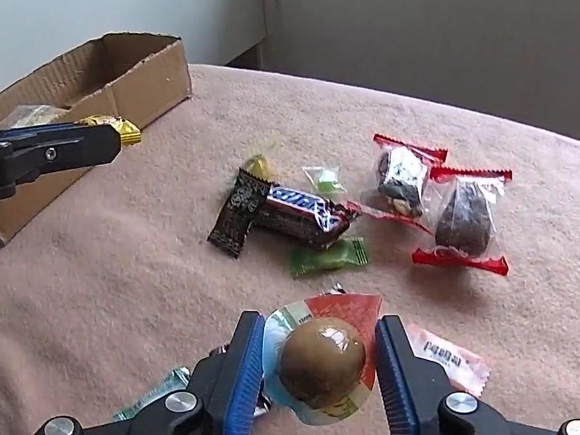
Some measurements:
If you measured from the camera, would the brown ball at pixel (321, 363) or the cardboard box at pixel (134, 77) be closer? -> brown ball
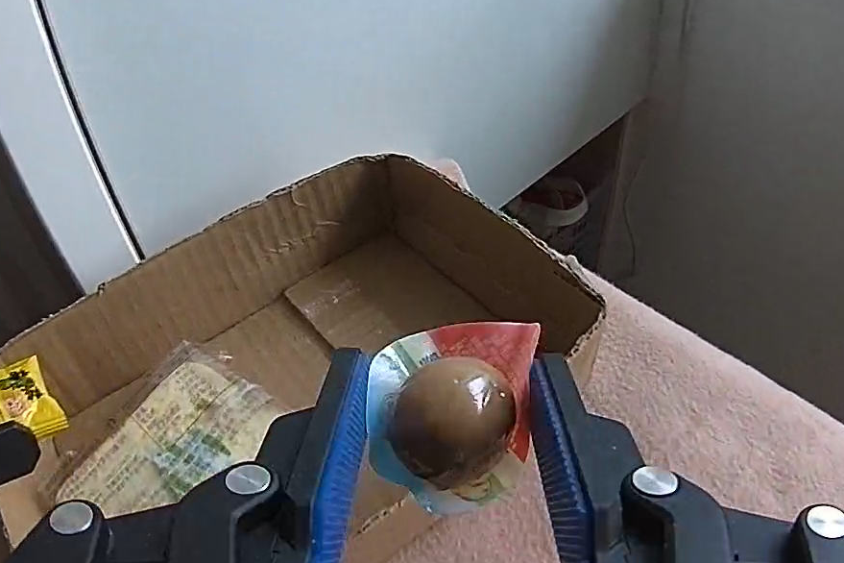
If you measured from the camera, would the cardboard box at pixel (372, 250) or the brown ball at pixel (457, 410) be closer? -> brown ball
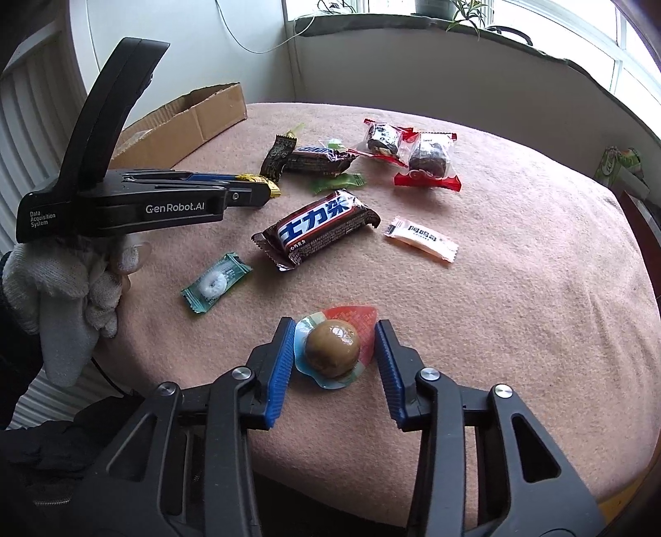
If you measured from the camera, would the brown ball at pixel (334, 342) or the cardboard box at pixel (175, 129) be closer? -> brown ball
